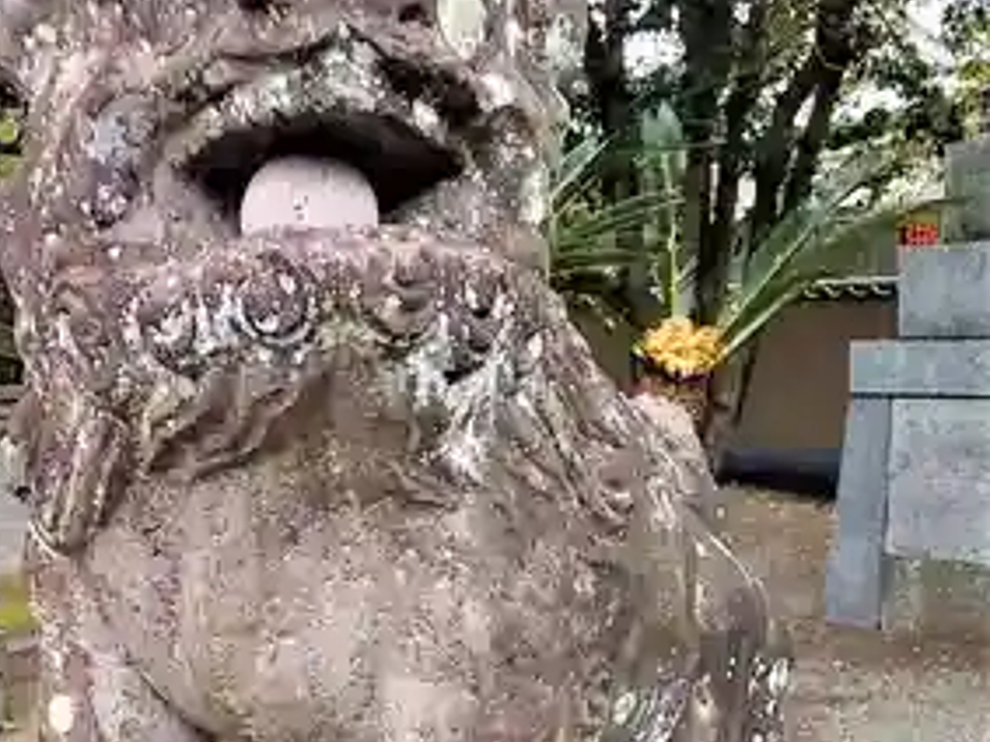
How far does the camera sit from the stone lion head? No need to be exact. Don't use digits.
One hundred forty-eight centimetres.
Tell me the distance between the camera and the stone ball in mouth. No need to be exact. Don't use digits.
One hundred forty-eight centimetres.
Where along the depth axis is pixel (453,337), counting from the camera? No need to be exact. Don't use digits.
One hundred forty-six centimetres.
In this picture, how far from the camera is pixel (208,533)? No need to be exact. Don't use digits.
One hundred fifty-two centimetres.
